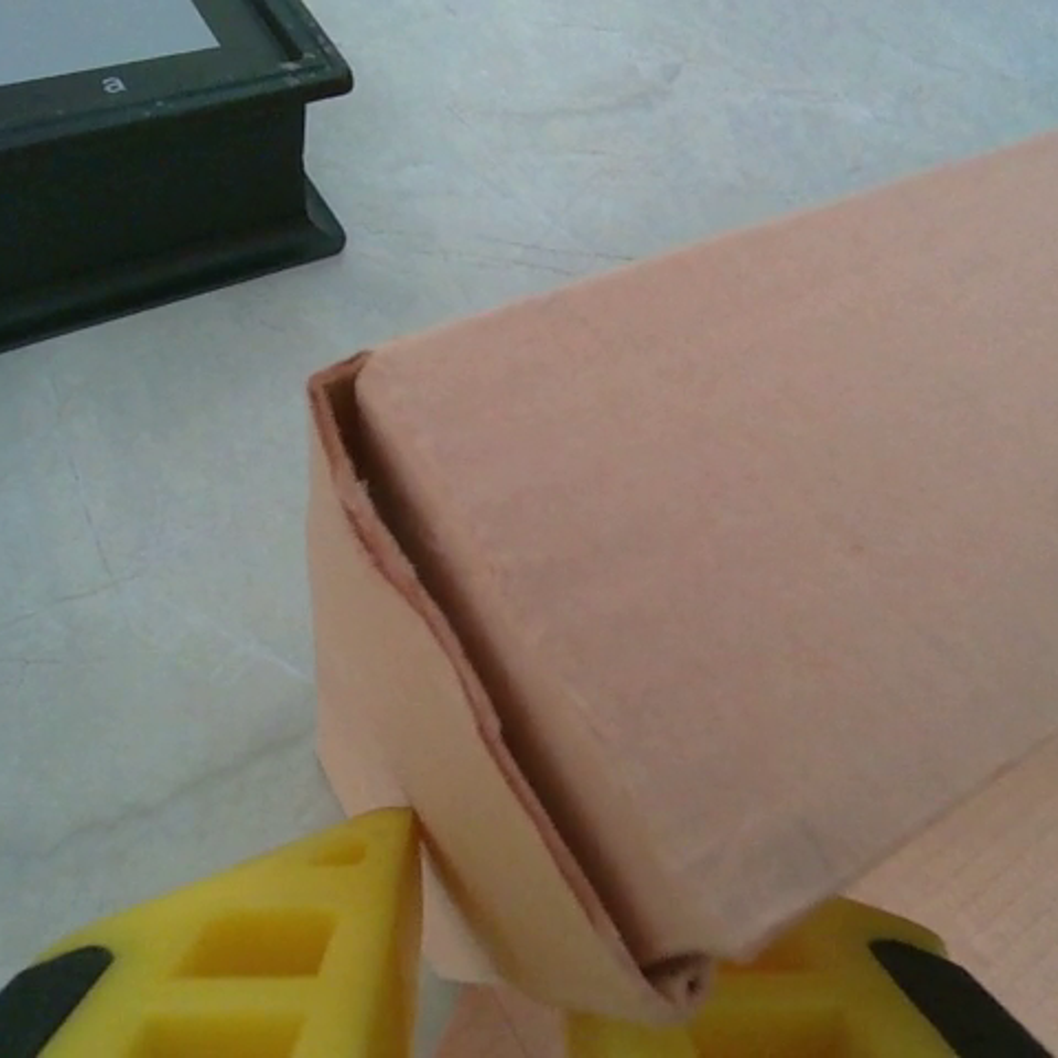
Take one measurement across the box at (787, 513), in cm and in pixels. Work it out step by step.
Actual size ~ 4.1 cm
Edge pixels: (703, 245), (892, 847)
Apparent size = sqrt((892 - 703)**2 + (847 - 245)**2) = 631 px
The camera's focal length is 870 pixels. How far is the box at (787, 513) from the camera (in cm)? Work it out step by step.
Distance from the camera = focal length * actual size / apparent size = 870 * 4.1 / 631 = 5.7 cm
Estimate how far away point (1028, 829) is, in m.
0.154
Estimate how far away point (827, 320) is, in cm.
6.1
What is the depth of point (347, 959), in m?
0.062
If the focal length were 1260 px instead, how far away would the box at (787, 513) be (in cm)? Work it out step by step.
Distance from the camera = focal length * actual size / apparent size = 1260 * 4.1 / 631 = 8.2 cm
